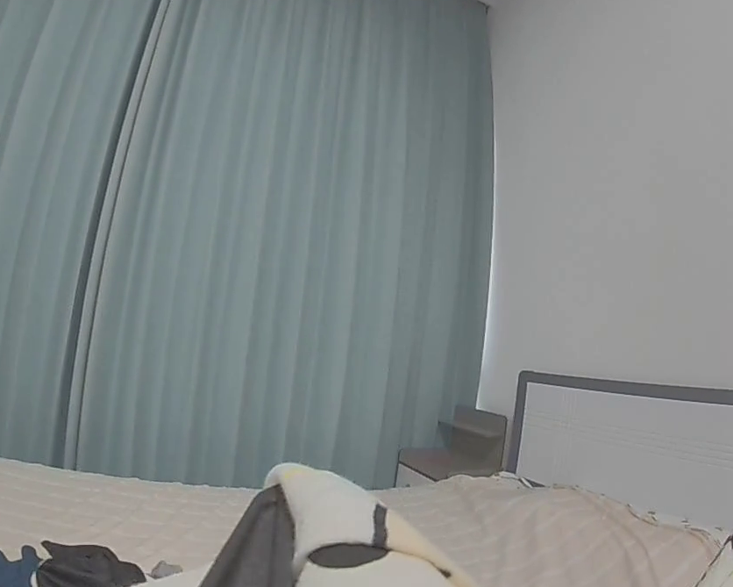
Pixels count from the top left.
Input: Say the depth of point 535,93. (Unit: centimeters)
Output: 201.4 cm.
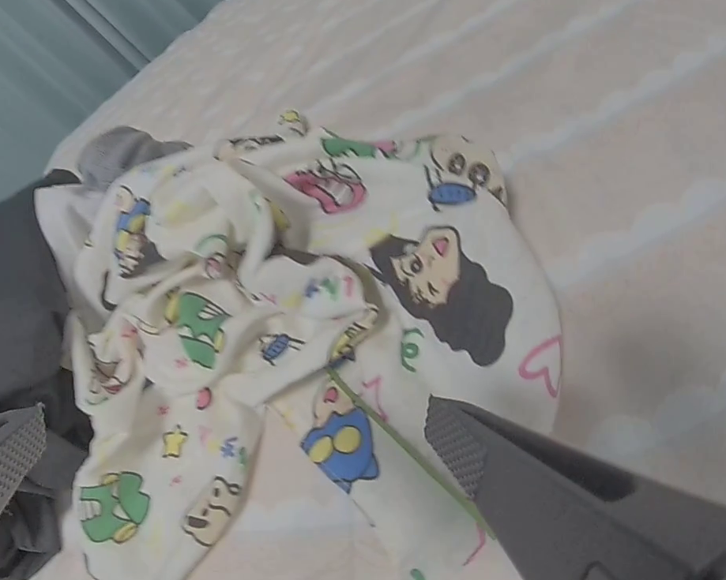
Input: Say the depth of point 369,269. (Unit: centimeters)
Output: 19.8 cm.
